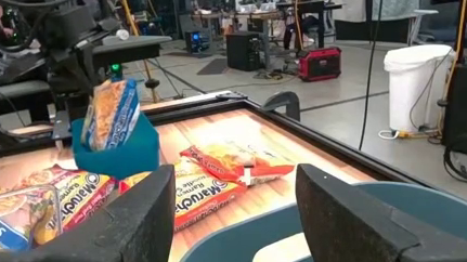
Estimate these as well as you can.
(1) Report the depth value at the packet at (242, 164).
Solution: 47.7 centimeters
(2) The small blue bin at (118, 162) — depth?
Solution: 50.7 centimeters
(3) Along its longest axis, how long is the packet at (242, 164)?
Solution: 15.3 centimeters
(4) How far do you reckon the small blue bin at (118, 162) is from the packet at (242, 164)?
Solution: 17.8 centimeters
